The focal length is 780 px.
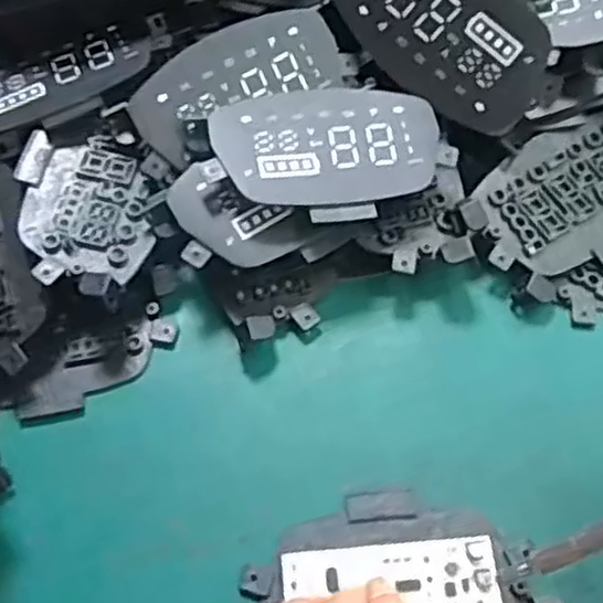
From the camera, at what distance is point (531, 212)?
364mm

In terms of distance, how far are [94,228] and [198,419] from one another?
96 mm

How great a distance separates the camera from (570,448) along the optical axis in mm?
332

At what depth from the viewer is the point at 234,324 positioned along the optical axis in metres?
0.352

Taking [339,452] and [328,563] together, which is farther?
[339,452]

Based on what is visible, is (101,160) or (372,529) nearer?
(372,529)

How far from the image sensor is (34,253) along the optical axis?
0.337 metres

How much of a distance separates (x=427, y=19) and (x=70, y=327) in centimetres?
21.8

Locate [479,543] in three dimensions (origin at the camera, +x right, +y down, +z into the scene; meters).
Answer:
(0.070, 0.095, 0.310)

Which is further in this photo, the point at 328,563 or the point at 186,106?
the point at 186,106

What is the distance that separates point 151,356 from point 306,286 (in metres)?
0.077

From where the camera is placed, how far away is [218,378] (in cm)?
35.2

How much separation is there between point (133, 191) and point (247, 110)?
0.065 m

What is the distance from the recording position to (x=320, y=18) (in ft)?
1.226

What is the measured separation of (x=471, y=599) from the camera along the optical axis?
0.988ft

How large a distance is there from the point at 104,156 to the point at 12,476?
0.147 m

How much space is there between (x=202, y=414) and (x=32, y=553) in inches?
3.47

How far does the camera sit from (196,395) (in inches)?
13.74

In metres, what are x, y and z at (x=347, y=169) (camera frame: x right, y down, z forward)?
(0.020, -0.058, 0.342)

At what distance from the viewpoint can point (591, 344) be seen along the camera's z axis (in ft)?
1.159

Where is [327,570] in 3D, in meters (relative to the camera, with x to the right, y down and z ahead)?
(0.010, 0.104, 0.306)
